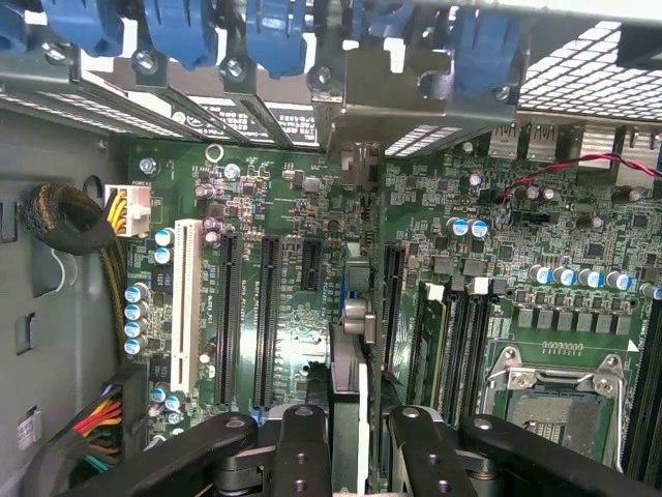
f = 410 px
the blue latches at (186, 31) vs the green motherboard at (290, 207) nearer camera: The blue latches
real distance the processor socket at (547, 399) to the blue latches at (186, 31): 23.5 cm
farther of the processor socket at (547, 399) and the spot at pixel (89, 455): The processor socket at (547, 399)
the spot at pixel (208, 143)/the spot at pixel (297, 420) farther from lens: The spot at pixel (208, 143)
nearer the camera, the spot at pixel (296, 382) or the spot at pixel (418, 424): The spot at pixel (418, 424)
